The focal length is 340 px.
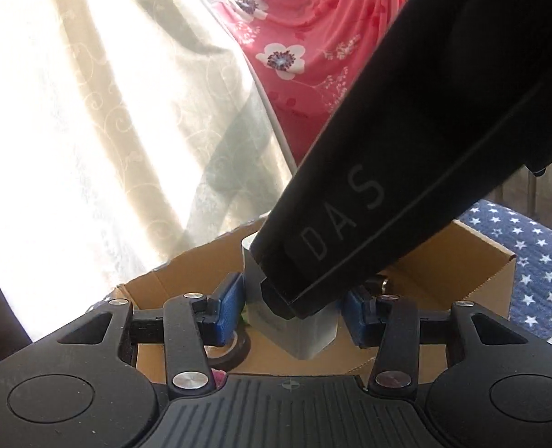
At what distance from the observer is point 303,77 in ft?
4.951

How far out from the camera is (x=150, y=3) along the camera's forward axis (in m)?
1.012

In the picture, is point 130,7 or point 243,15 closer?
point 130,7

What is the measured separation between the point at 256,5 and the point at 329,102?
2.263 feet

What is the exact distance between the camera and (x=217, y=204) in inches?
49.83

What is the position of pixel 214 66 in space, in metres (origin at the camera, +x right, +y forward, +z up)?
(-0.234, 1.173, 0.576)

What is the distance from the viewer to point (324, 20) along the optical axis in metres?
1.421

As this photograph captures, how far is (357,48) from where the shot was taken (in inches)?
52.23

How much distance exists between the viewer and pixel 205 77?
116.7 cm

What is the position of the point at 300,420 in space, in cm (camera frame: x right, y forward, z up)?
(0.4, 5.4, -3.5)

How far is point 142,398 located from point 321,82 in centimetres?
160.5

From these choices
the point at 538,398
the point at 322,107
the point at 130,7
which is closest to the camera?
the point at 538,398

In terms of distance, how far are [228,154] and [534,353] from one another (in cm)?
127.4

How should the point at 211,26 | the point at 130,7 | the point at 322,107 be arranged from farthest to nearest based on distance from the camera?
the point at 322,107, the point at 211,26, the point at 130,7

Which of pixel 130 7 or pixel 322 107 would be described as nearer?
pixel 130 7

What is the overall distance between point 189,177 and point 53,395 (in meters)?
1.144

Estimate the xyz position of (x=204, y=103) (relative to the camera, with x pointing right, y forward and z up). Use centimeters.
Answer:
(-26.4, 118.7, 43.3)

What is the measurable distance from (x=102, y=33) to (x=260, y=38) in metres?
0.941

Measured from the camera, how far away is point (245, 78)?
1236mm

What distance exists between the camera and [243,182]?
1331 mm

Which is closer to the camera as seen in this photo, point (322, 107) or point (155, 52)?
point (155, 52)

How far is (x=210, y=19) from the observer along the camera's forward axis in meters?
1.117

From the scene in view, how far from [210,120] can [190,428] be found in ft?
4.119
